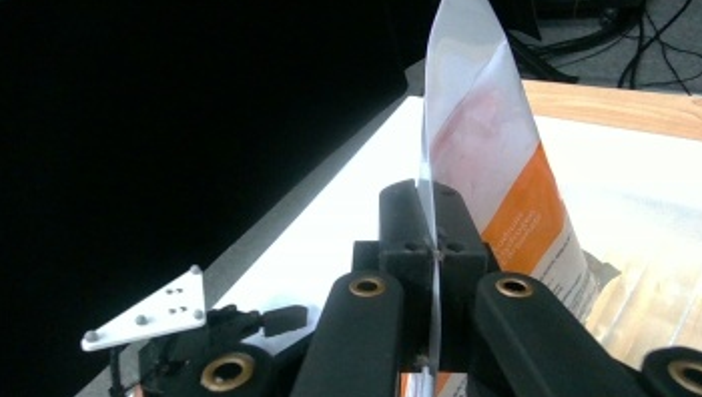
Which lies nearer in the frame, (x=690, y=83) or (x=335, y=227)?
(x=335, y=227)

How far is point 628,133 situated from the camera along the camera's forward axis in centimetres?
38.7

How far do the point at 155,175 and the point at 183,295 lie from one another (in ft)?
2.859

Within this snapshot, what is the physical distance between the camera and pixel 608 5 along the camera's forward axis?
142.8 cm

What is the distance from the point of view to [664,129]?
391 mm

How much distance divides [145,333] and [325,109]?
1168 millimetres

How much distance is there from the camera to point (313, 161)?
144.9cm

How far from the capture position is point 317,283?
46.1 centimetres

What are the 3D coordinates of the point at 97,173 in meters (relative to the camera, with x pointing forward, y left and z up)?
(0.995, 0.564, 0.056)

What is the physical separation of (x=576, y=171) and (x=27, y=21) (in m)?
0.947

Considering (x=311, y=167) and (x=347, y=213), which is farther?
(x=311, y=167)

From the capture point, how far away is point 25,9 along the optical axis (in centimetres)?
80.5

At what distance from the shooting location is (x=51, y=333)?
3.521ft

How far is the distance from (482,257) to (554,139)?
0.397 m

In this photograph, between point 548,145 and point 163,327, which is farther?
point 548,145

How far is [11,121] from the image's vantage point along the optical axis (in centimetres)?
85.0

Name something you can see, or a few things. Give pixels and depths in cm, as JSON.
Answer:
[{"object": "thin white-and-orange plastic pouch", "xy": [494, 173], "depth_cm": 13.8}]

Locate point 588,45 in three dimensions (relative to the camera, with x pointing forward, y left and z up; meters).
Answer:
(1.432, -0.806, 0.521)
